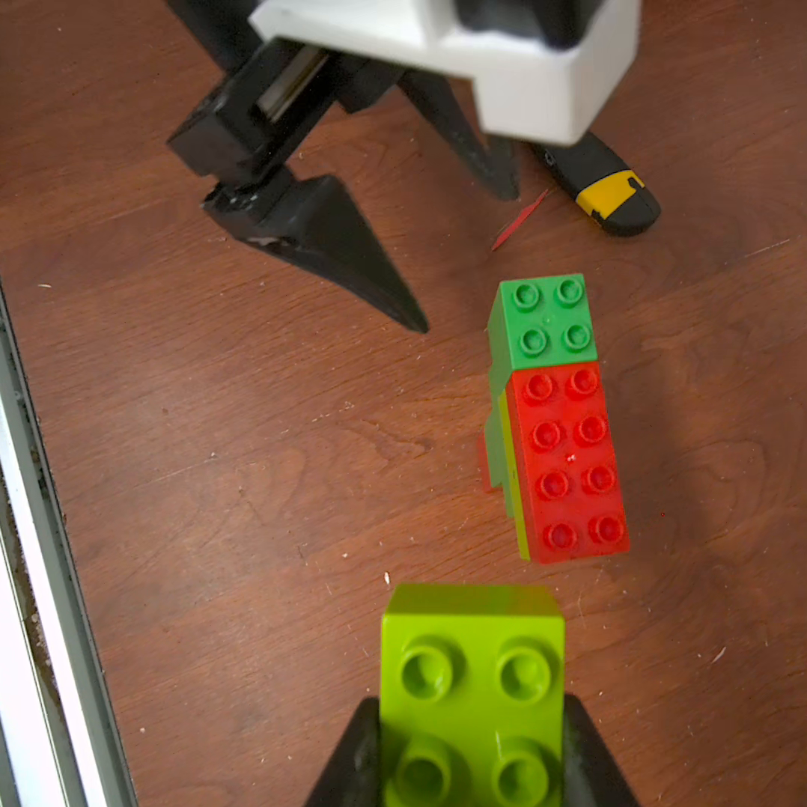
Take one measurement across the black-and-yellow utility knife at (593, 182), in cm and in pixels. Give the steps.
Real size ~ 3.9 cm
Edge pixels: (575, 200), (620, 158)
Apparent size = sqrt((620 - 575)**2 + (200 - 158)**2) = 62 px
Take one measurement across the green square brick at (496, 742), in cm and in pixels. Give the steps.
Real size ~ 3.0 cm
Edge pixels: (380, 740), (561, 744)
Apparent size = sqrt((561 - 380)**2 + (744 - 740)**2) = 181 px
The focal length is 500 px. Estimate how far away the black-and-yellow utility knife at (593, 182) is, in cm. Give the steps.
Distance from the camera = focal length * real size / apparent size = 500 * 3.9 / 62 = 31.5 cm
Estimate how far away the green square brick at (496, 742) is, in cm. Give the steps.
Distance from the camera = focal length * real size / apparent size = 500 * 3.0 / 181 = 8.3 cm
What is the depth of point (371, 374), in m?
0.307
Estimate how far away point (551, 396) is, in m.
0.176
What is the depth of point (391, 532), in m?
0.295
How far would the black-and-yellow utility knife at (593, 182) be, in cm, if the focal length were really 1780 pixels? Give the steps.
Distance from the camera = focal length * real size / apparent size = 1780 * 3.9 / 62 = 112.0 cm
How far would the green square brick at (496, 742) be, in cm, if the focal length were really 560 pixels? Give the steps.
Distance from the camera = focal length * real size / apparent size = 560 * 3.0 / 181 = 9.3 cm
